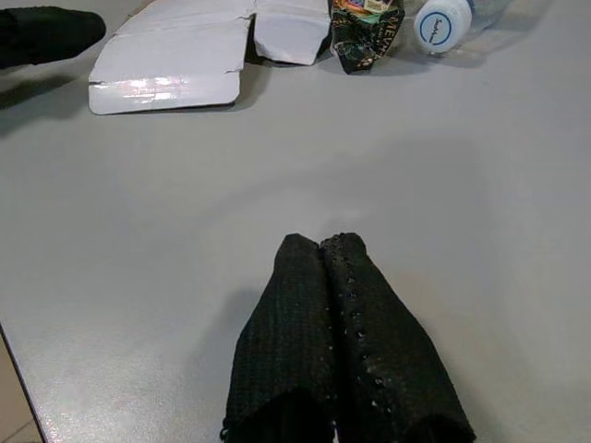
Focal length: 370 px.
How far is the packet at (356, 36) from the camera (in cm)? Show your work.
Real size ≈ 3.6 cm
Endpoints: (331, 36), (394, 36)
Size in pixels = 394 - 331 = 63 px
Depth = focal length × real size / size in pixels = 370 × 3.6 / 63 = 21.1 cm
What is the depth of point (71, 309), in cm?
12.8
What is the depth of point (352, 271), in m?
0.08
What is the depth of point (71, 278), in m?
0.14
